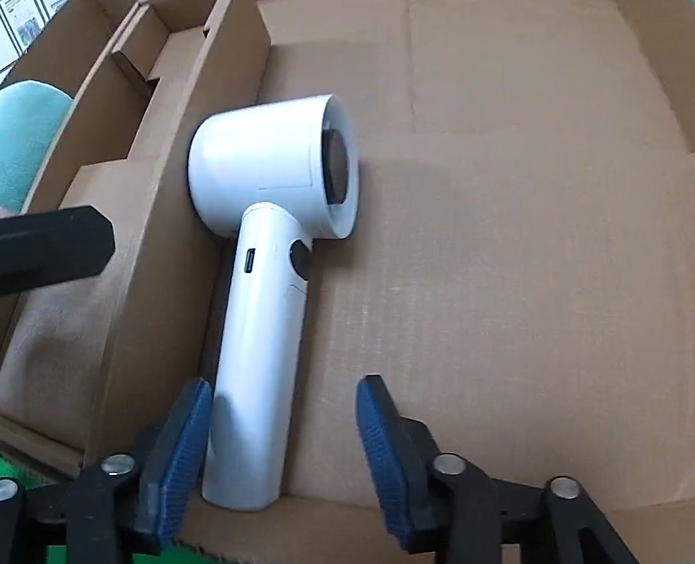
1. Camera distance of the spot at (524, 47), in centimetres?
20.2
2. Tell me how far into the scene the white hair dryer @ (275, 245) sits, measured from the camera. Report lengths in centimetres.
13.9
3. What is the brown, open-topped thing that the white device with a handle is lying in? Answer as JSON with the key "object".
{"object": "cardboard box"}
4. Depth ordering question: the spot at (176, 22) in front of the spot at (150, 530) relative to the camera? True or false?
False
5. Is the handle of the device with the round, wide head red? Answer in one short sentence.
No, the handle is white.
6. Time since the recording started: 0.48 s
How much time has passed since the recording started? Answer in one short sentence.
0.48 s have passed since the recording started.
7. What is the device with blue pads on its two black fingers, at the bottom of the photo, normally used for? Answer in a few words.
Gripping and picking up objects
